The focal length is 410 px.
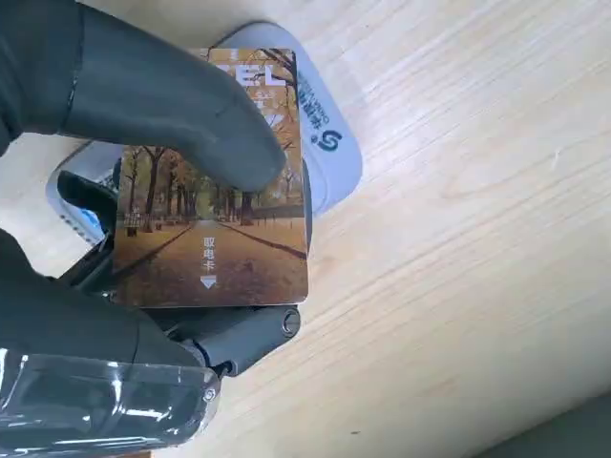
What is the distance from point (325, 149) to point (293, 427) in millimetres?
255

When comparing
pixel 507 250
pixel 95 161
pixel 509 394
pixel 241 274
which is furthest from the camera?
pixel 509 394

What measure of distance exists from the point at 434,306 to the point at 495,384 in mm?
131

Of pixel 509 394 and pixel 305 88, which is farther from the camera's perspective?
pixel 509 394

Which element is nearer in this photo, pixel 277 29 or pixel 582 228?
pixel 277 29

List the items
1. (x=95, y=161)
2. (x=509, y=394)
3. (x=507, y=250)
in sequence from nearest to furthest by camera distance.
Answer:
(x=95, y=161) → (x=507, y=250) → (x=509, y=394)

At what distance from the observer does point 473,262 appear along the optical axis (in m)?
0.27

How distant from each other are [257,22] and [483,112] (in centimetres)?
11.8

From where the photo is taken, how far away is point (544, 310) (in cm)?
31.4

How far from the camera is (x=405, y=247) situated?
0.25 m

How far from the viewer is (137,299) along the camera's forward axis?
0.381 feet

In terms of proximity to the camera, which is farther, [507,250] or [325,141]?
[507,250]

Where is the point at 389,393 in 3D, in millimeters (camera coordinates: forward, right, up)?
(338, 67, -133)

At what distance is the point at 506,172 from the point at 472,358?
0.545 feet

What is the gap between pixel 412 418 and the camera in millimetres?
368

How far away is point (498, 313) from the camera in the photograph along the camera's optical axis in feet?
1.00

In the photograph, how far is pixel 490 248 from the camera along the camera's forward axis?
0.26 meters

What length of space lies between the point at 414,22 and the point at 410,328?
0.648ft

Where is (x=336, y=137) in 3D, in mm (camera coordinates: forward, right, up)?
(184, 13, 40)

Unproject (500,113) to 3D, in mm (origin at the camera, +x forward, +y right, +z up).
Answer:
(210, 95, 57)

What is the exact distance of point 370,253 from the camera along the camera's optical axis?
0.25 meters

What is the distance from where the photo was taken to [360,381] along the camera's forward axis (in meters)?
0.32

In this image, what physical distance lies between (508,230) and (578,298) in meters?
0.10
